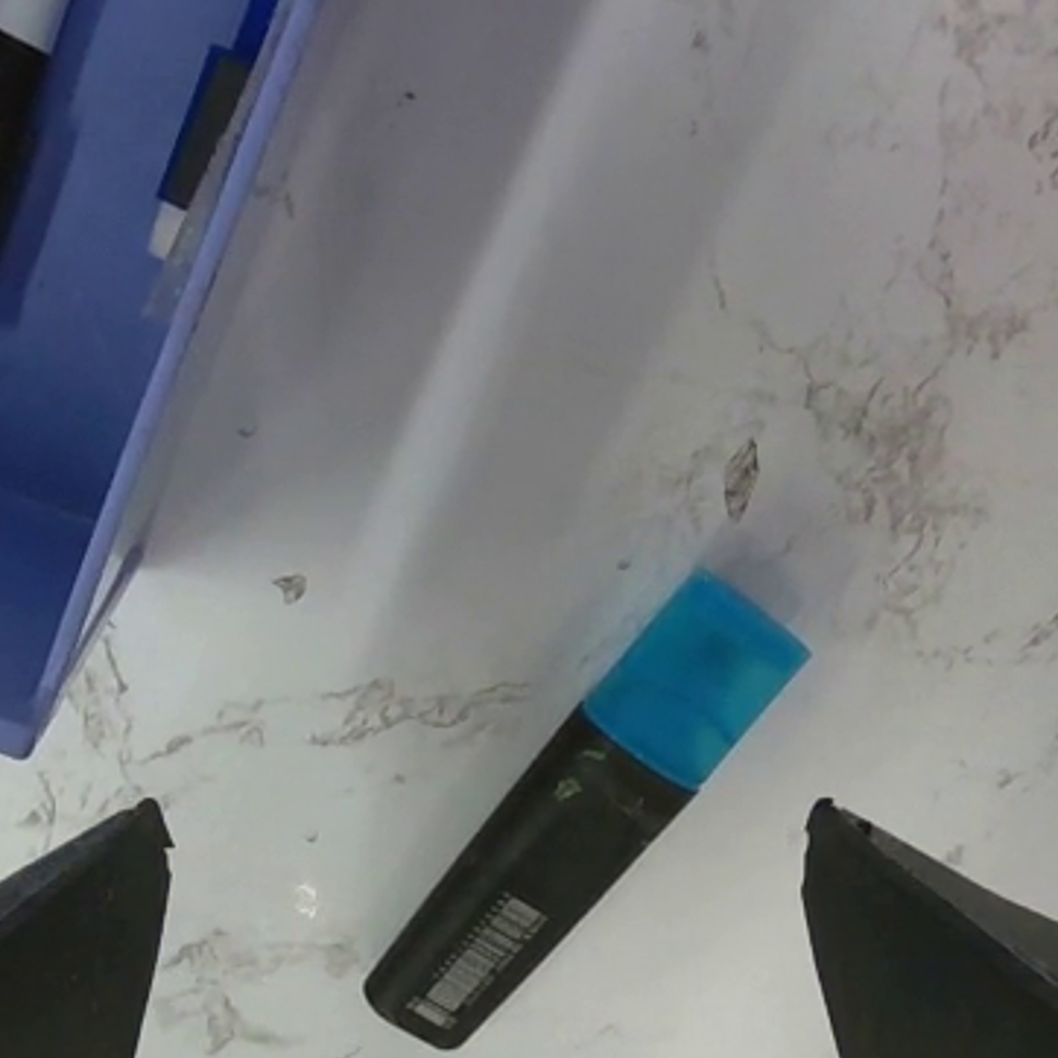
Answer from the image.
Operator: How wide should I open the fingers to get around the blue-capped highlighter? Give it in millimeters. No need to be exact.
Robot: It's about 25mm across.
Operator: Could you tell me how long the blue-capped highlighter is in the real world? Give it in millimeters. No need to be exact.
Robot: It comes to about 104mm.
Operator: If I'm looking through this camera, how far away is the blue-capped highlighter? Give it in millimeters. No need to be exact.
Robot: Its depth is about 195mm.
